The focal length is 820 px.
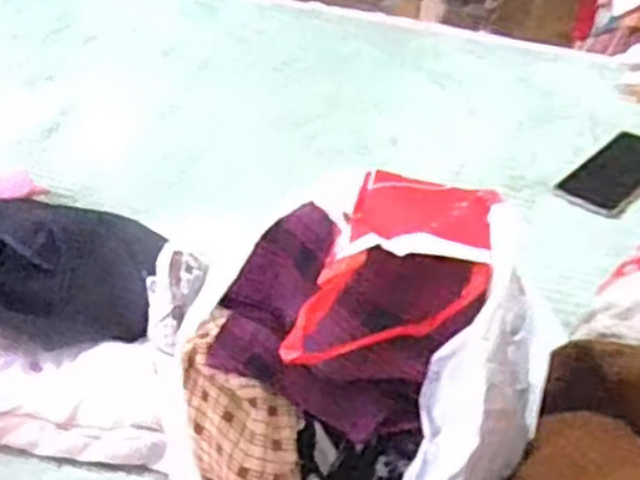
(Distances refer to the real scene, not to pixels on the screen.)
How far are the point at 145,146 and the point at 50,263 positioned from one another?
0.374 meters

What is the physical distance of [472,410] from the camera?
540mm

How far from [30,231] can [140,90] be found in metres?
0.495

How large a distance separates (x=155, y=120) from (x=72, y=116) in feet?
0.388

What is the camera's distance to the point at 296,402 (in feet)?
2.008

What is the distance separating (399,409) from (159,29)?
90.4 cm

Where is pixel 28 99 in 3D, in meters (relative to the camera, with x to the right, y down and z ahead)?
(-0.419, -0.205, 1.126)

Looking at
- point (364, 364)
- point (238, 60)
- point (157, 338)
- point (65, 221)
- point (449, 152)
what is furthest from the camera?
point (238, 60)

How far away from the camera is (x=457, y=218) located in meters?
0.553

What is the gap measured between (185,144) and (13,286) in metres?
0.424

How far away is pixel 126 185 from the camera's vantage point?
98.8 centimetres

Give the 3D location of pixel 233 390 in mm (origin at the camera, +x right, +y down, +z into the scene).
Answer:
(-64, 111, 598)

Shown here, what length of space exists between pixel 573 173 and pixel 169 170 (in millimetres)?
491

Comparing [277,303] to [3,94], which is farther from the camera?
[3,94]

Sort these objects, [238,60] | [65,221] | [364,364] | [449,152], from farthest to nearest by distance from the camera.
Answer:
[238,60]
[449,152]
[65,221]
[364,364]

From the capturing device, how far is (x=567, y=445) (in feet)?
1.951

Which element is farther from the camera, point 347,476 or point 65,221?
point 65,221

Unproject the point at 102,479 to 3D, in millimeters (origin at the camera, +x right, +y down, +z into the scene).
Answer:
(-180, 201, 661)

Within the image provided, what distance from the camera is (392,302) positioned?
57.3cm

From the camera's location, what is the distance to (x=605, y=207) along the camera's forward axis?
3.375 ft

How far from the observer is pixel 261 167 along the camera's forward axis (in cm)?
104.5

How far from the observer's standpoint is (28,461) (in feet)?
2.182
